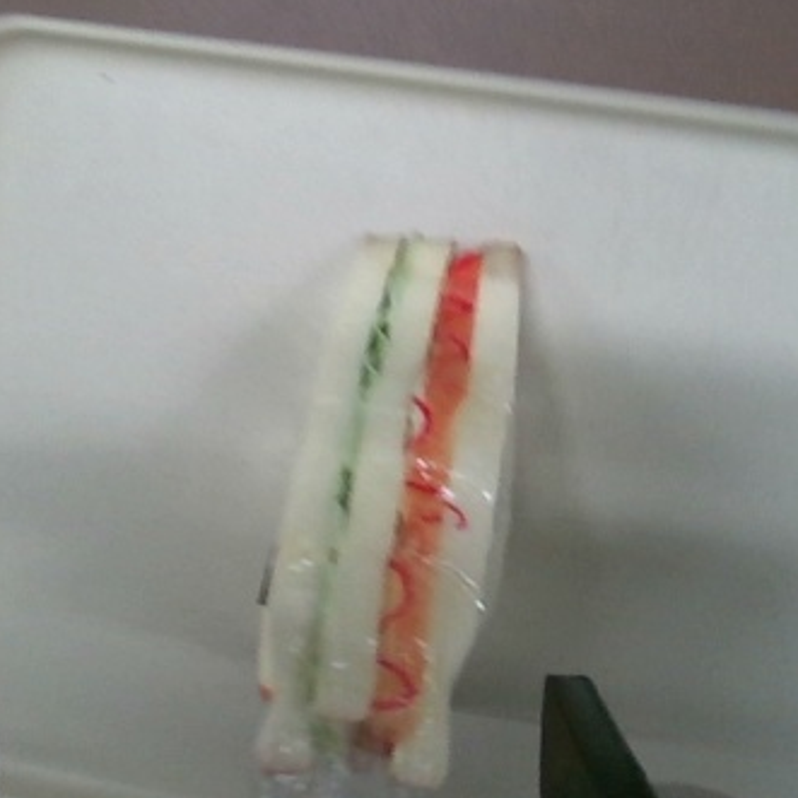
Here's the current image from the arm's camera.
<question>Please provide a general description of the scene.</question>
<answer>A sandwich in clear plastic wrap, with green and orange-red fillings between layers of white bread, is seen edge-on against a pale tray. A strip of brownish surface is visible beyond the rim of the tray, and a dark, finger-like part enters at the lower right.</answer>
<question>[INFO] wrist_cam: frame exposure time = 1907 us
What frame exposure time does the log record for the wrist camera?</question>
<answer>1907 us</answer>
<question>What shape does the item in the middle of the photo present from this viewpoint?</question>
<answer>It presents a long, narrow, upright strip that leans slightly to one side.</answer>
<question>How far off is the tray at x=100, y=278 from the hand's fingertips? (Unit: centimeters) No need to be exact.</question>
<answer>17</answer>
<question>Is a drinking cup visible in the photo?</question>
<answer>No, there is no drinking cup in view.</answer>
